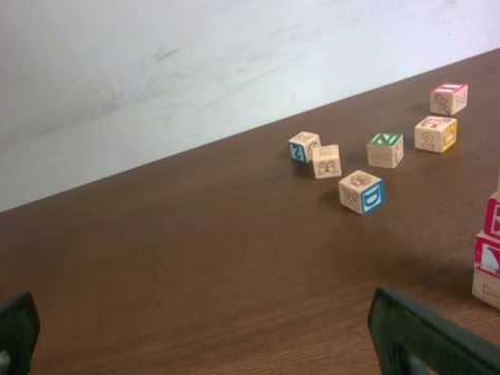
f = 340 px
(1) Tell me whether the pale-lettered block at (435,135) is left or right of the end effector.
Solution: Right for the pale-lettered block at (435,135).
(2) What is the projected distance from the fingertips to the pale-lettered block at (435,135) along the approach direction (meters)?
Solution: 0.295 meters more.
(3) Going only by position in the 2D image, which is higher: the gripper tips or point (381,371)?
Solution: In the 2D image, the gripper tips appear higher than point (381,371).
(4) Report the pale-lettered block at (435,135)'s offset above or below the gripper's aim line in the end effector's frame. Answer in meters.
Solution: You'd move 0.041 meters down.
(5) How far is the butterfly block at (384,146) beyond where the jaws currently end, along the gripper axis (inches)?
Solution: Looks like 11.5 inches.
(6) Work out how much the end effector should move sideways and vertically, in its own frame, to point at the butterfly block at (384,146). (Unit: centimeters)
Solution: It's 20.2 centimeters right and 5.3 centimeters down.
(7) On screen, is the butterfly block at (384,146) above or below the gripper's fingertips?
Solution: In the photo, the butterfly block at (384,146) is above the gripper's fingertips.
